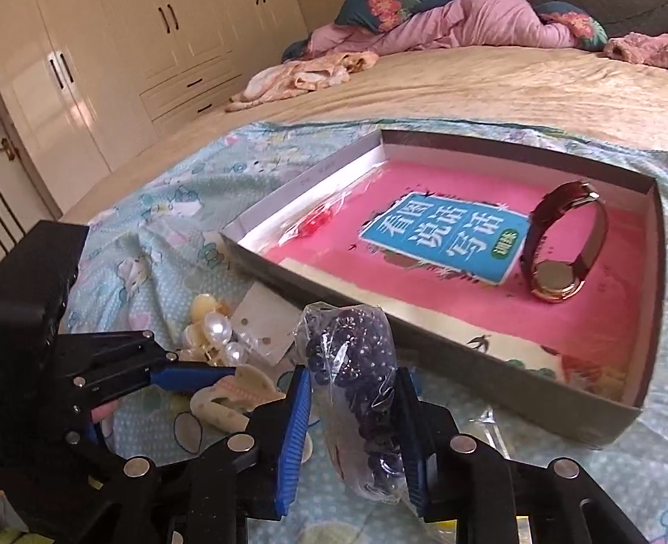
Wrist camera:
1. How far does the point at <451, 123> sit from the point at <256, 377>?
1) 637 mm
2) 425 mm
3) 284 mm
2)
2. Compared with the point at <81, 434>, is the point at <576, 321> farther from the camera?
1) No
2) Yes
2)
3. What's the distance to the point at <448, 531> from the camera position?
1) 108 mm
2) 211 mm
1)
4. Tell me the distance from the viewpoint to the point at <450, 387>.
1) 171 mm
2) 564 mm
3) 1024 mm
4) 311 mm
1)
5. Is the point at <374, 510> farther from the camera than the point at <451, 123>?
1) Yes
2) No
2)
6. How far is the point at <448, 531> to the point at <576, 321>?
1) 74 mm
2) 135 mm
2)
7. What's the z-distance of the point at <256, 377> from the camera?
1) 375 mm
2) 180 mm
2)
